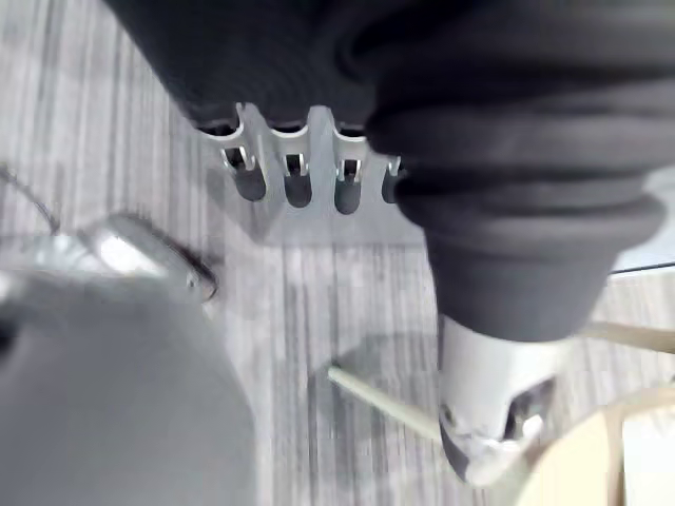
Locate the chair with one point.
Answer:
[380, 394]

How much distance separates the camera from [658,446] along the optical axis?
23.3 centimetres

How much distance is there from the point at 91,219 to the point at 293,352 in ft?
1.29

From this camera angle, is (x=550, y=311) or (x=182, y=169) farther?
(x=182, y=169)

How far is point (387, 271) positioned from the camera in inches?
26.95

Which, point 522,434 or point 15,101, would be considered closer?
point 522,434

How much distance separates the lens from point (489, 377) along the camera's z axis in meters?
0.07

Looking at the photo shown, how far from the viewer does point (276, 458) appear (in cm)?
56.3

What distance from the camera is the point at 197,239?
0.55m

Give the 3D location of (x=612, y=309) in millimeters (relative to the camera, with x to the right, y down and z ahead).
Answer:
(759, 132, 910)

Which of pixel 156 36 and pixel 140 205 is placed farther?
pixel 140 205

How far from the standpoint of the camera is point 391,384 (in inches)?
25.81

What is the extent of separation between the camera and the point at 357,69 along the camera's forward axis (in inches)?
2.11

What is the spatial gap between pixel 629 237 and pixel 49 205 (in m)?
0.67

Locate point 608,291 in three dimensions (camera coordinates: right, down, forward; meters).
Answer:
(0.747, 0.080, 0.911)

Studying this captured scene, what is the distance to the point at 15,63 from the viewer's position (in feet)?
1.61

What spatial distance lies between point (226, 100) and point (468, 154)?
0.06m

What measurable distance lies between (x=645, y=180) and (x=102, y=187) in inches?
25.39
